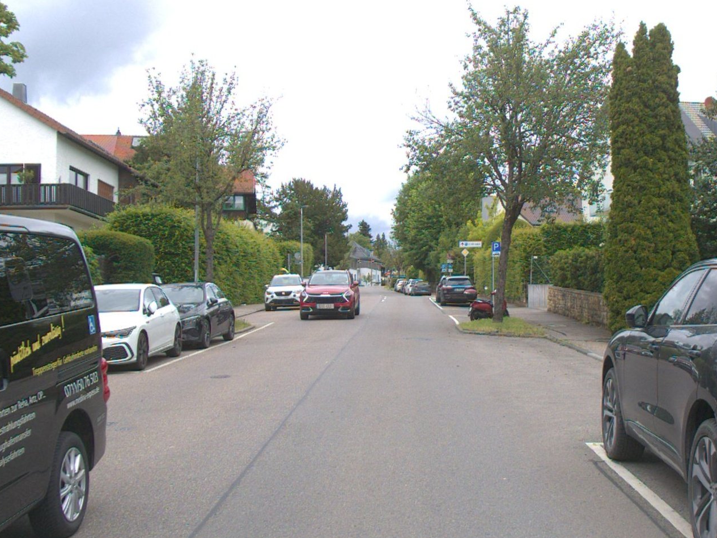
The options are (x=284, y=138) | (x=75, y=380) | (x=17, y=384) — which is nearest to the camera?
(x=17, y=384)

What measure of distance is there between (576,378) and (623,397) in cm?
680

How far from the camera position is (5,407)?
15.0 ft

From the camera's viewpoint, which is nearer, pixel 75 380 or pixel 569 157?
pixel 75 380

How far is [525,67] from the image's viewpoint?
24903 millimetres

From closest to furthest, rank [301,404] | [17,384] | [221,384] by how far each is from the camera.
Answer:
[17,384], [301,404], [221,384]

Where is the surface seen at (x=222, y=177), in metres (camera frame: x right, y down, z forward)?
(-3.80, -2.46, 25.96)

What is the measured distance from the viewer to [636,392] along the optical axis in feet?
22.8

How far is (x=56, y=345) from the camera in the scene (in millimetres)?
5290

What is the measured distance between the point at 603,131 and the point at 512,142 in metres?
2.52

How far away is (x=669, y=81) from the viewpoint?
74.0ft

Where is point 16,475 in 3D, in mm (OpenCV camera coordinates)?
(-1716, 990, 4737)

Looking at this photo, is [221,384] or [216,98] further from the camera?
[216,98]

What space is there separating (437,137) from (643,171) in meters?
7.43

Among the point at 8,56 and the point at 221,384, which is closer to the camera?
the point at 221,384

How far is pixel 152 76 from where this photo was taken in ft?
85.7

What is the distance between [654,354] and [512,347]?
14.0 meters

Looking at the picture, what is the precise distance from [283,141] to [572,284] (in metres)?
11.4

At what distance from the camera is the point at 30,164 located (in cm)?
4435

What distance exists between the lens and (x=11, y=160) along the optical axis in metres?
44.4

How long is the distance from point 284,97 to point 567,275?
40.8 ft

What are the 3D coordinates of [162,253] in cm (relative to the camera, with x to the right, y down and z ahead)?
(-804, -62, 3842)

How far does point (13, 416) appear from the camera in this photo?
4688mm
